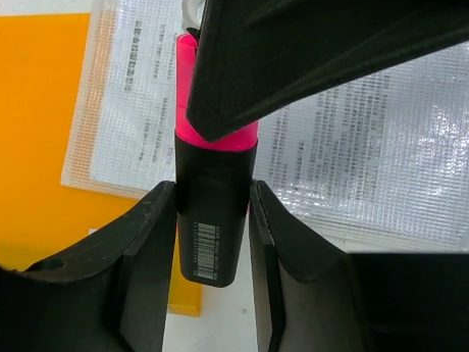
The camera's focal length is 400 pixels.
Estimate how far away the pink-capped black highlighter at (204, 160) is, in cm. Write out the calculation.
Real span ~ 2.7 cm
Edge pixels: (175, 160), (254, 160)
Span in pixels = 254 - 175 = 79 px
Depth = focal length * real span / span in pixels = 400 * 2.7 / 79 = 13.7 cm
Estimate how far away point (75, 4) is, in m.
0.343
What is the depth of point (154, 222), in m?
0.102
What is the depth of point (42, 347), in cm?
5.0
